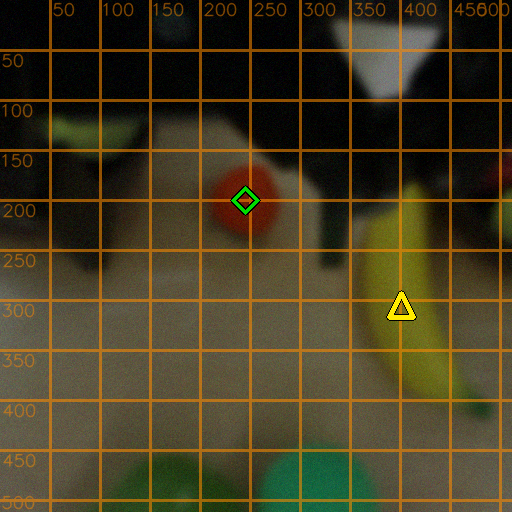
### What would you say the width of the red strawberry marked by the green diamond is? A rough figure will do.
4 cm

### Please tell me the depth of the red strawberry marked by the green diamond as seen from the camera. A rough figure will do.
32 cm

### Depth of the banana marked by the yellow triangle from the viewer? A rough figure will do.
31 cm

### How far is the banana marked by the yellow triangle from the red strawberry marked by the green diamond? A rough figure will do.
11 cm

